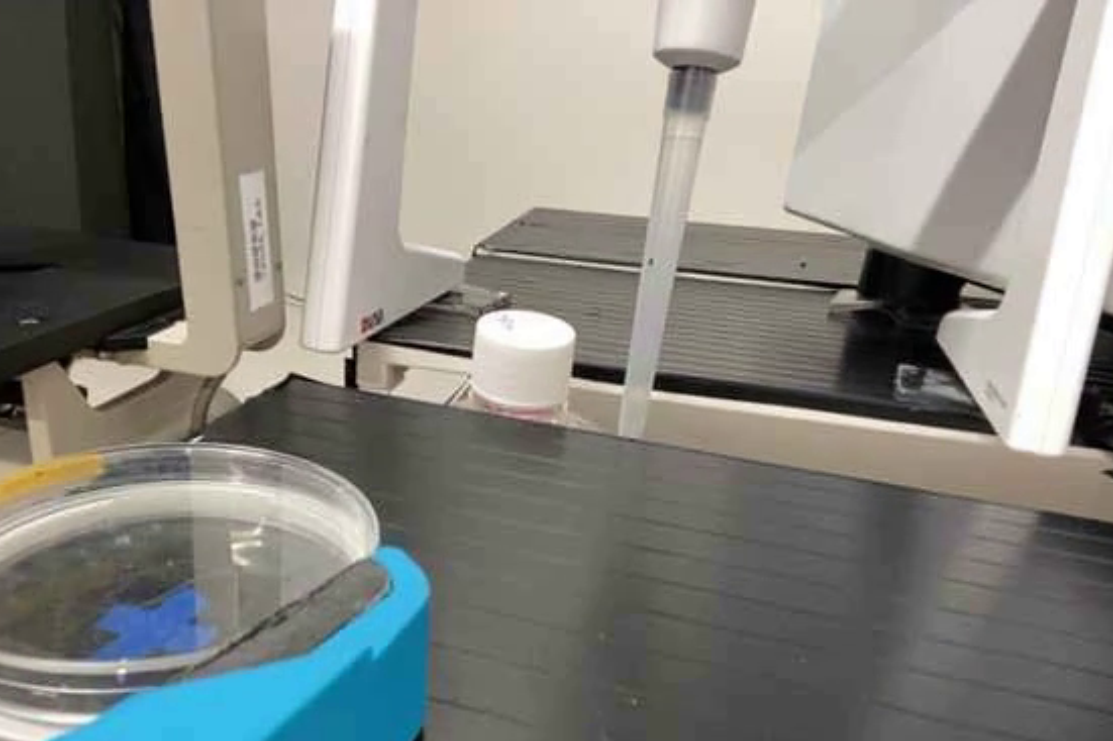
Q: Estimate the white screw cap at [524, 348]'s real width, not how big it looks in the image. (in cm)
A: Around 3.6 cm across.
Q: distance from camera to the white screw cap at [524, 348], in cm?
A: 33.2 cm, roughly.
